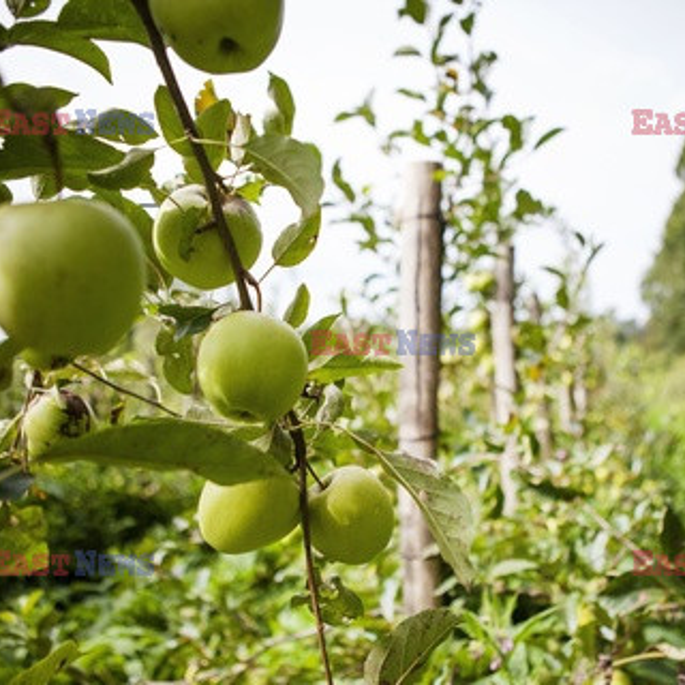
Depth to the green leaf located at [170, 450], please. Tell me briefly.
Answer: 34.7 cm from the camera.
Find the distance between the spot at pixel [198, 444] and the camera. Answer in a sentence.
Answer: The depth is 34.6 cm.
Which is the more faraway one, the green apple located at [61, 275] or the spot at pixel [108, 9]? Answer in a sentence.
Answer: The spot at pixel [108, 9] is further.
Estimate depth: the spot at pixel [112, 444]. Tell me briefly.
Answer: 34.4 cm or so.
